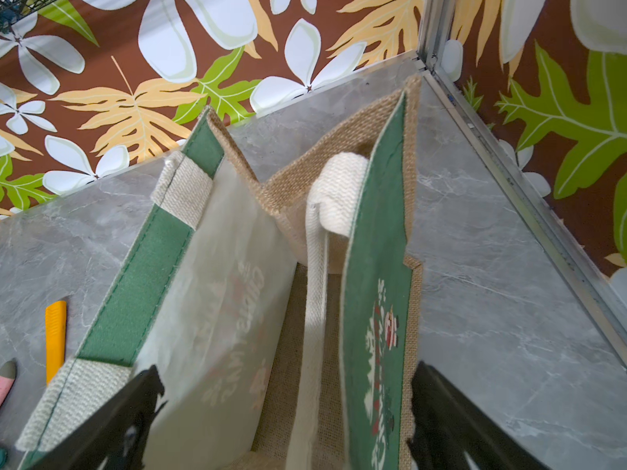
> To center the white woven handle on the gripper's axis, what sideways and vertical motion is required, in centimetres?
Right 2.5 centimetres / up 5.2 centimetres
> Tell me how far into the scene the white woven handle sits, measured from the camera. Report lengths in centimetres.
About 11.8 centimetres
